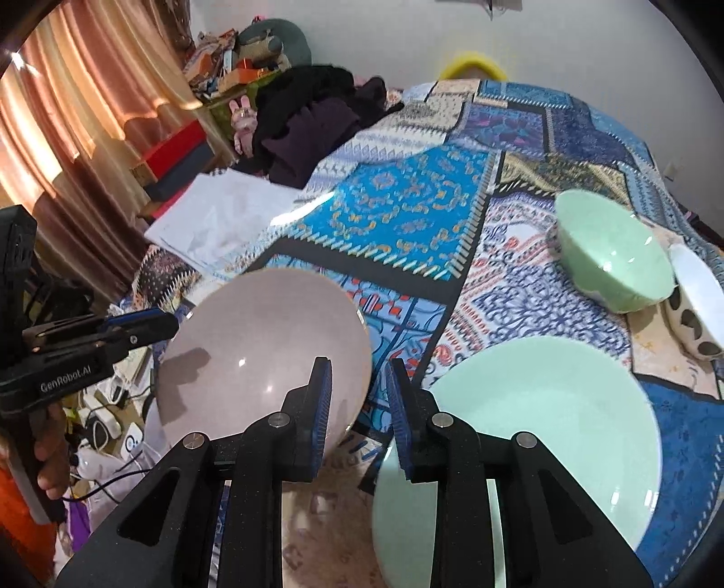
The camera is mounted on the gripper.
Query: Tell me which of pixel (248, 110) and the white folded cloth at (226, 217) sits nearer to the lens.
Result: white folded cloth at (226, 217)
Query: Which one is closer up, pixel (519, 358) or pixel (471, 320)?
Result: pixel (519, 358)
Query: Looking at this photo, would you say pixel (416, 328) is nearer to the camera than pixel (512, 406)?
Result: No.
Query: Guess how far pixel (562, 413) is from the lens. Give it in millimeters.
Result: 123
